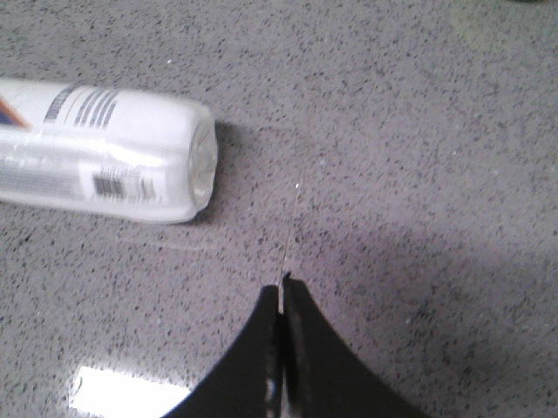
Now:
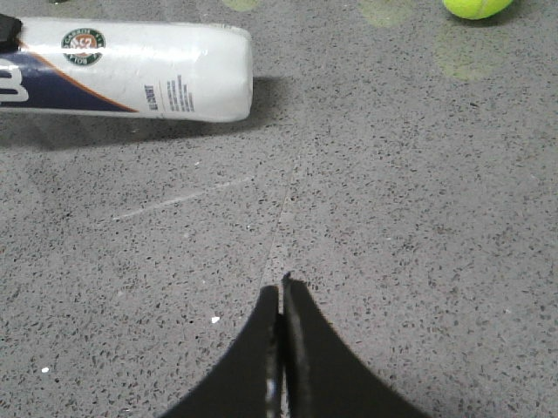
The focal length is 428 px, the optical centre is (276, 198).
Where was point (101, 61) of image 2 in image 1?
moved
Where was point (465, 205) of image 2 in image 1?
[484, 265]
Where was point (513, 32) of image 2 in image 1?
[555, 16]
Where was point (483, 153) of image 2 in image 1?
[507, 196]
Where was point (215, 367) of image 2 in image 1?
on the gripper
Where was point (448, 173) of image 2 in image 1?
[469, 221]
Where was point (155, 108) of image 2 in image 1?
moved
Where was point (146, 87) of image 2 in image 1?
moved
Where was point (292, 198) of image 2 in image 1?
[297, 240]
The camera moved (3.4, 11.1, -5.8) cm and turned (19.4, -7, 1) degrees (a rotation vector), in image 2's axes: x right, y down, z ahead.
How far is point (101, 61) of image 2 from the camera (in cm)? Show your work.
In image 1: it moved, so can't triangulate
Depth ~ 29.0 cm
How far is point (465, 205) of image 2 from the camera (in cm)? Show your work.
In image 1: (484, 265)
Lens distortion: small
Corrected for the turn = (484, 265) rotated by (-19.4, 7, -1) degrees = (589, 436)
Shift in y = 436 - 205 = 231 px
Pixels from centre = 436 - 198 = 238 px
Depth = (focal length * move down - pixels from centre * move ahead) / shift = (428 * 11.1 - 238 * (-5.8)) / 231 = (4750.8 - (-1380.4)) / 231 = 6131.2 / 231 = 26.5 cm
